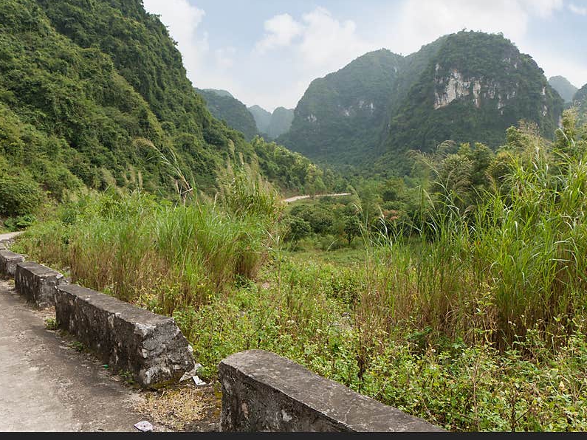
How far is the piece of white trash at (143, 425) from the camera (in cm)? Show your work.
Edge pixels: (133, 426), (153, 426)
Real span ≈ 10.1 cm
Span in pixels = 153 - 133 = 20 px
Focal length ≈ 420 px
Depth = focal length * real span / span in pixels = 420 * 10.1 / 20 = 212.1 cm
